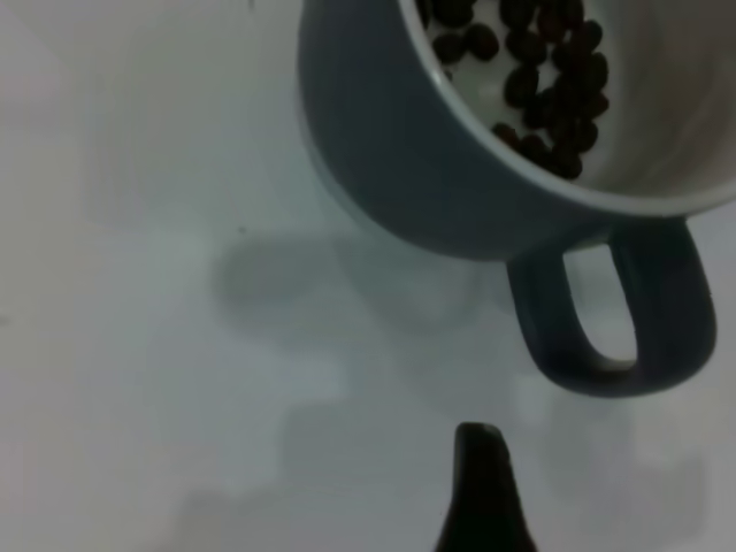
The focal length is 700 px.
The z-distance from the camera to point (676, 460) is 8.1 inches.
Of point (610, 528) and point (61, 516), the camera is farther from point (610, 528).
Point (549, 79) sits 7.7 inches from the camera.
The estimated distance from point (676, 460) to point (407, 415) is 3.3 inches.
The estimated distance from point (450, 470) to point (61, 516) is 3.9 inches.
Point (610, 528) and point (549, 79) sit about 5.1 inches from each other.
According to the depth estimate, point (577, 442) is 7.9 inches from the camera.
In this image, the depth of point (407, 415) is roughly 7.5 inches.
